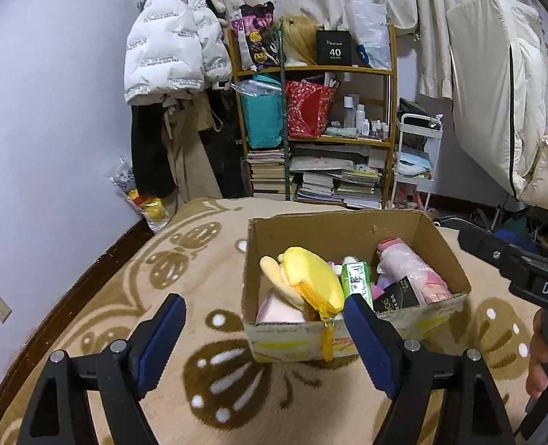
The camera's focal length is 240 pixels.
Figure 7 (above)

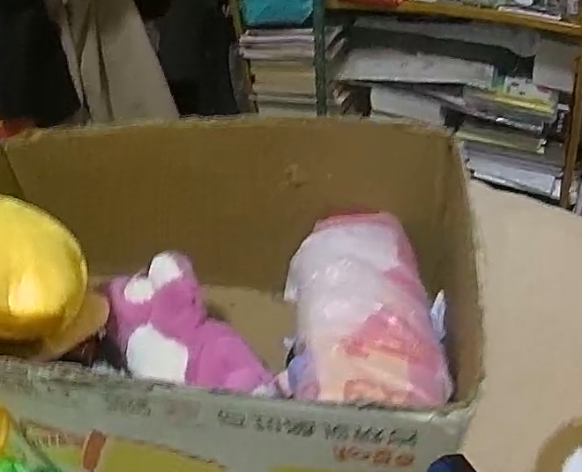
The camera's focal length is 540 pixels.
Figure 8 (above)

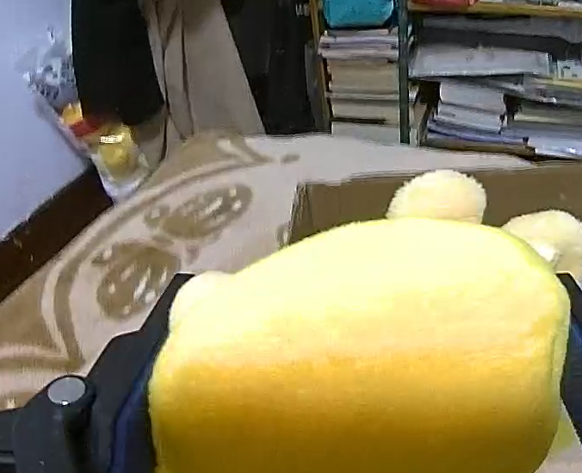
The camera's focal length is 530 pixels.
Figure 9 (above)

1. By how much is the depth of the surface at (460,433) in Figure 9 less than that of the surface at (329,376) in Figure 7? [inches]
6.0 in
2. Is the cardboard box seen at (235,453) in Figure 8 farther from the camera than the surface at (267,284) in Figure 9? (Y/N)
Y
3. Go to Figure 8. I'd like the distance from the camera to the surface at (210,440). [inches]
6.3 in
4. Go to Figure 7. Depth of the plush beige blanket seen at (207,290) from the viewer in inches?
13.2 in
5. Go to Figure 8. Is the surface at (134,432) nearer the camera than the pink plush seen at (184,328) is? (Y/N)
Y
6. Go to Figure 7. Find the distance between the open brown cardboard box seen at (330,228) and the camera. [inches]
11.9 in
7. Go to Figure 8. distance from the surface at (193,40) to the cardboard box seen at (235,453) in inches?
44.4 in
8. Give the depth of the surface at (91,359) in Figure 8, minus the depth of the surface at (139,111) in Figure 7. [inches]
-22.7 in
